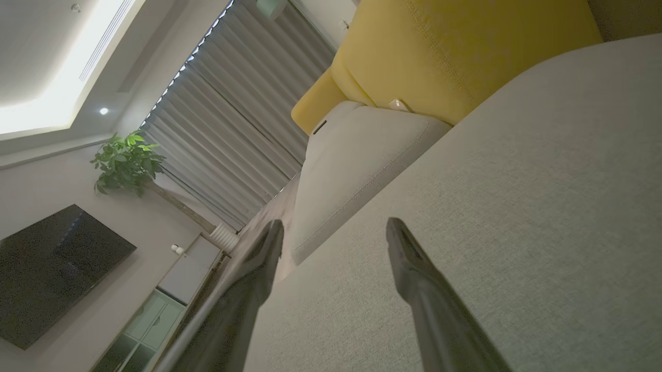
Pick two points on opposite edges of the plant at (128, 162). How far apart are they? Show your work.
Physical span ≈ 74.7 cm
Opposite edges: (102, 193), (145, 144)
Apparent span = √((145 - 102)² + (193 - 144)²) = 65 px
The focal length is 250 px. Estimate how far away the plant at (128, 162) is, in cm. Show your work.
Depth = focal length · physical span / apparent span = 250 · 74.7 / 65 = 287.3 cm
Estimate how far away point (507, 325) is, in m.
0.170
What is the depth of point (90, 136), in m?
3.176
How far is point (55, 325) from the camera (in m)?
1.767
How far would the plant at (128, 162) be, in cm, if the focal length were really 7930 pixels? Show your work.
Depth = focal length · physical span / apparent span = 7930 · 74.7 / 65 = 9113.4 cm
